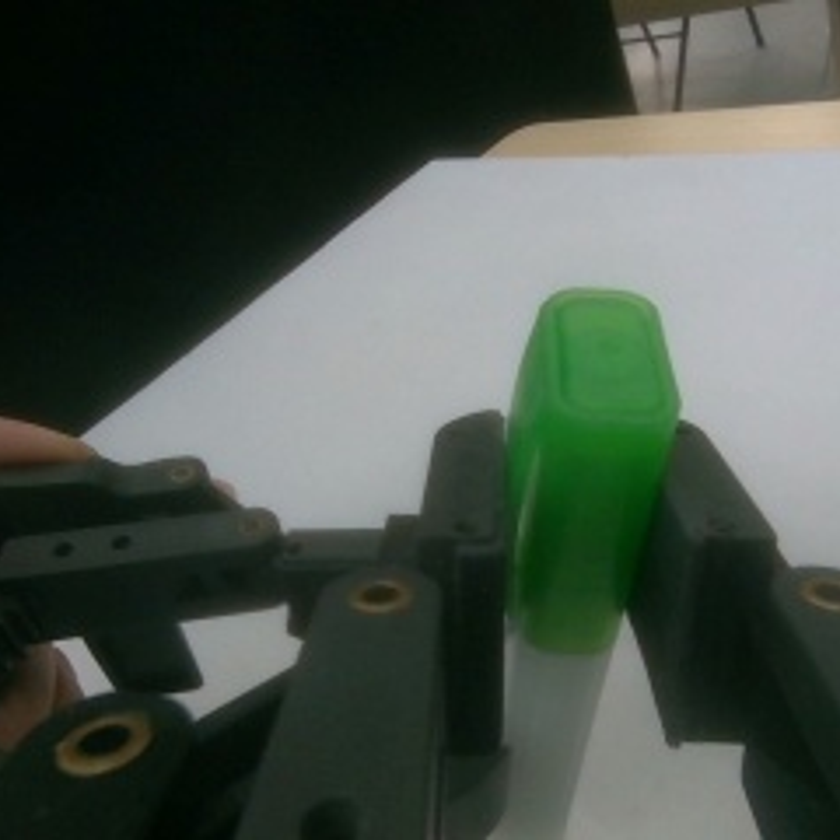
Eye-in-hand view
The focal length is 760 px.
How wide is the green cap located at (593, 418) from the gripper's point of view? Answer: The breadth of the green cap located at (593, 418) is about 1.6 centimeters.
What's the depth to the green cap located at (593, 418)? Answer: The distance between the lens and the green cap located at (593, 418) is 7.9 centimeters.
